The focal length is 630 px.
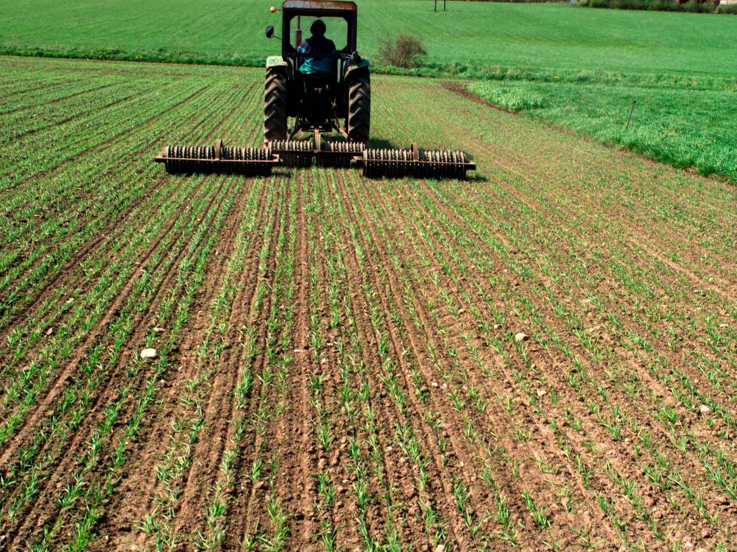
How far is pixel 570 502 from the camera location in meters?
3.29

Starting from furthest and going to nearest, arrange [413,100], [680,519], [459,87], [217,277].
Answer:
[459,87] → [413,100] → [217,277] → [680,519]

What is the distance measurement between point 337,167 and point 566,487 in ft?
26.8

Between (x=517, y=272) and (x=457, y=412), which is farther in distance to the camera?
(x=517, y=272)

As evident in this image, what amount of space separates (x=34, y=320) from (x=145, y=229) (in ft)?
8.07

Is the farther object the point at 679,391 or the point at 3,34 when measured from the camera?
the point at 3,34

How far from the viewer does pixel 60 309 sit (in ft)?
16.7

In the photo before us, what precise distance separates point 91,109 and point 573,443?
15.7 m

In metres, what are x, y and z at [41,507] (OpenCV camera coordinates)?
(-1.59, 1.13, 3.06)

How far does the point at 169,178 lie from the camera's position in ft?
31.6

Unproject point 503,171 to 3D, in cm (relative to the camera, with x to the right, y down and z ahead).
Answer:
(244, -189, 1134)

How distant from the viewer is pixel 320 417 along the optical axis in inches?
153

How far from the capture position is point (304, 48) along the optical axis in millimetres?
10953

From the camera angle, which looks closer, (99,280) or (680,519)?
(680,519)

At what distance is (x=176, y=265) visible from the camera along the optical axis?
20.4 feet

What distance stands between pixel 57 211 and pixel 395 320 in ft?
15.8

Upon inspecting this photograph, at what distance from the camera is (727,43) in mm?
55594

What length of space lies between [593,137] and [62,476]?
629 inches

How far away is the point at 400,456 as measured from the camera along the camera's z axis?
357 centimetres

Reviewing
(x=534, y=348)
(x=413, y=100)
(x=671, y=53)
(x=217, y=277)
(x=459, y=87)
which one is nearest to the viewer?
(x=534, y=348)

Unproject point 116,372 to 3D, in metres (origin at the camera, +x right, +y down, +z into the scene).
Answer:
(-1.70, 0.65, 4.25)

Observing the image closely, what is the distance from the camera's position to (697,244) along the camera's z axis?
7.73m

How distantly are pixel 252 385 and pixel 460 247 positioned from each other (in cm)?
358
